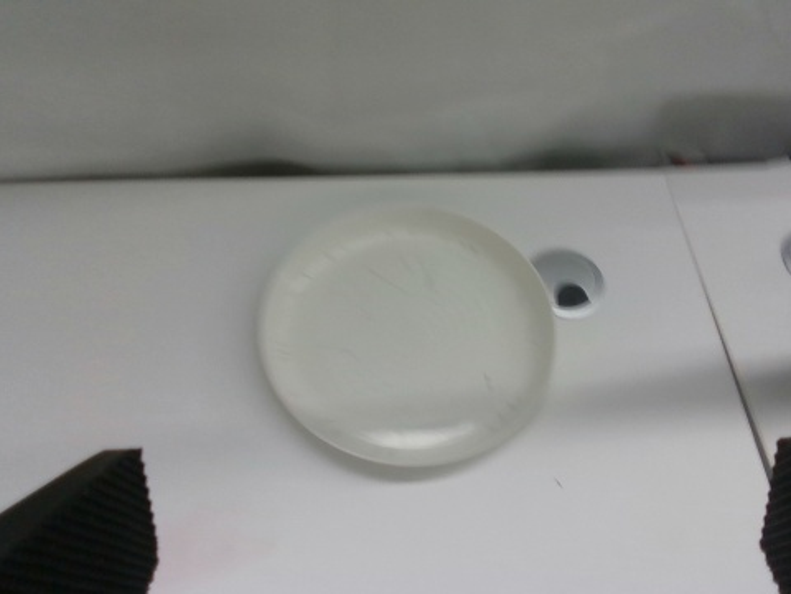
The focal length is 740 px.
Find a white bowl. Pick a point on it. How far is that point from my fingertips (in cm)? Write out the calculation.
Where the fingertips would meet: at (470, 502), depth ≈ 11.9 cm
White bowl: at (406, 335), depth ≈ 47.3 cm
Ahead = object depth - fingertip depth = 47.3 - 11.9 = 35.4 cm
Right of the fingertips ≈ -1.9 cm
Down from the fingertips ≈ -1.0 cm
Total distance = sqrt(ahead^2 + right^2 + down^2) = sqrt(35.4^2 + (-1.9)^2 + (-1.0)^2) = 35.5 cm
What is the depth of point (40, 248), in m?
0.49
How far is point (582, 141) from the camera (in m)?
0.60
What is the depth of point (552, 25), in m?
0.49
